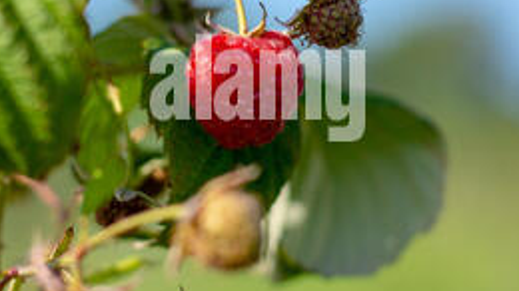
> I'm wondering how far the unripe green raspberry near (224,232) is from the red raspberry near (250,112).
1.8in
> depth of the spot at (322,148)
13.5in
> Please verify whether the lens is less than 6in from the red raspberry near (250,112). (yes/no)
no
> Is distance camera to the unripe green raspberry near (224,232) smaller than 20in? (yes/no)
yes
